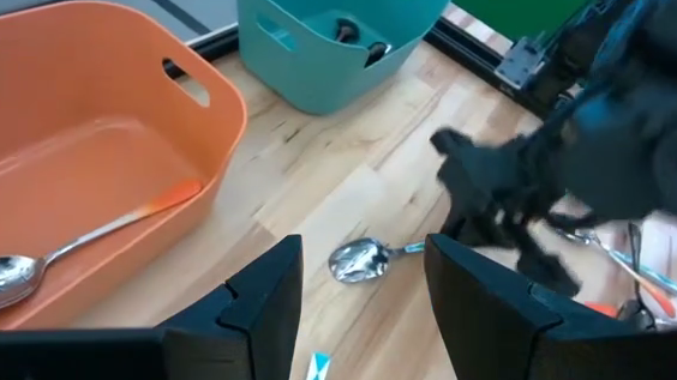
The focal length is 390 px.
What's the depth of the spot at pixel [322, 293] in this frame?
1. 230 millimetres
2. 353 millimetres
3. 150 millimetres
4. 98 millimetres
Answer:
2.
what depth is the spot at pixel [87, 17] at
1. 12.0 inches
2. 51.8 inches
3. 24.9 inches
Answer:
1.
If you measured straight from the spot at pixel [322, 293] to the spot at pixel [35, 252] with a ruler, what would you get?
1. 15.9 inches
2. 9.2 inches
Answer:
2.
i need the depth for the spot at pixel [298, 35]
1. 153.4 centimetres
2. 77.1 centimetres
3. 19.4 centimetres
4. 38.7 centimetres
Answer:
4.
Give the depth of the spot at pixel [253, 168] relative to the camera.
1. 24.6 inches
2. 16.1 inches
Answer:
2.
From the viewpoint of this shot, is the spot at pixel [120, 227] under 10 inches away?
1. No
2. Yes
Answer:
1.
